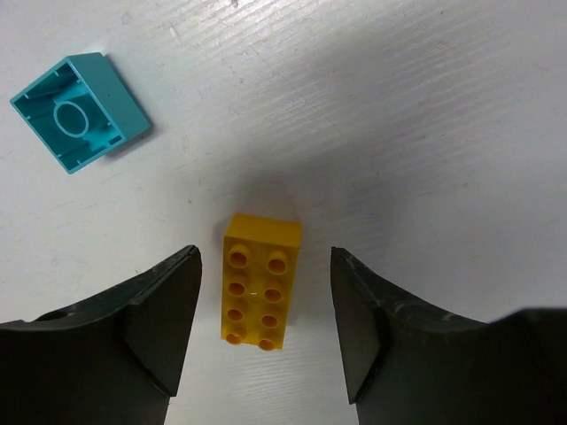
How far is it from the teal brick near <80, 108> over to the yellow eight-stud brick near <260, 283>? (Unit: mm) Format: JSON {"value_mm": 97}
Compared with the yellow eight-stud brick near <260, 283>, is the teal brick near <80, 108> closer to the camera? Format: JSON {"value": true}
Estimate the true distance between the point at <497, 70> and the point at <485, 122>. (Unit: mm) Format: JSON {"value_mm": 18}
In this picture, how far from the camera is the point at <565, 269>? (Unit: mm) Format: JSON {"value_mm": 149}
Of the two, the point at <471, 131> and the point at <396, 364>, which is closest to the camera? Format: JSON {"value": "point at <396, 364>"}
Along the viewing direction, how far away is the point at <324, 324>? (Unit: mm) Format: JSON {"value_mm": 186}
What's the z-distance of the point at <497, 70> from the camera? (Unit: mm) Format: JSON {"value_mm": 116}
